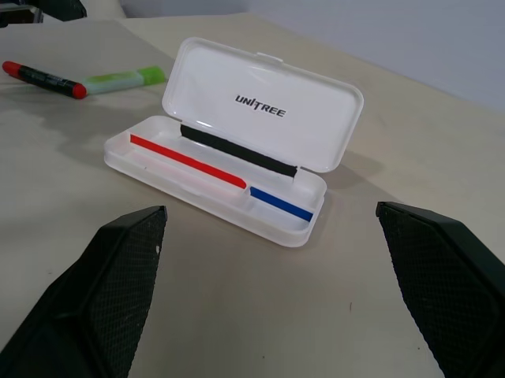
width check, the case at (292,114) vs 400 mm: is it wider No
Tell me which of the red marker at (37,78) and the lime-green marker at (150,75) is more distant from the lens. The lime-green marker
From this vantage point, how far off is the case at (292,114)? 263 mm
